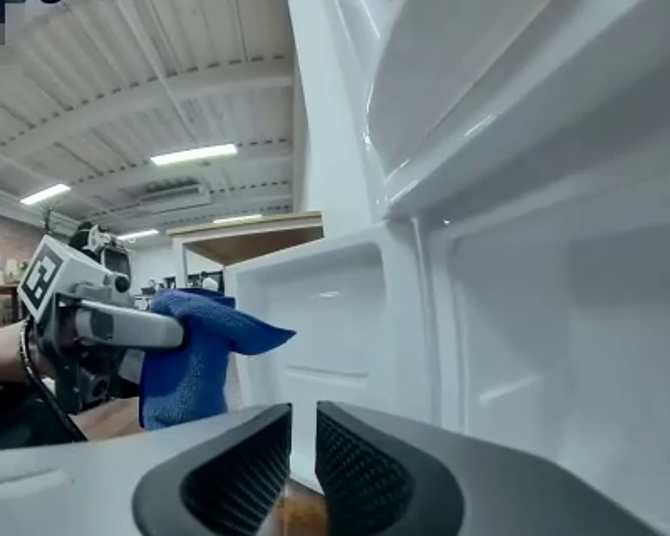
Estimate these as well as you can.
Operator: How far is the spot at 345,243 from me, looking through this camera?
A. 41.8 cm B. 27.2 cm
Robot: B
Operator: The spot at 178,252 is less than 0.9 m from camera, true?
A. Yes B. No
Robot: B
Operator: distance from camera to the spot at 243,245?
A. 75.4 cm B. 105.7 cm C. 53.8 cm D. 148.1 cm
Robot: D
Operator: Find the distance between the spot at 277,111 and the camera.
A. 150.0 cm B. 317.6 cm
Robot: B
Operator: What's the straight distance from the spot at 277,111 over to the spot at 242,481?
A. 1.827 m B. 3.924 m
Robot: B
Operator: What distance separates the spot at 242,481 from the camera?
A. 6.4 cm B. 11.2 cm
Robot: A
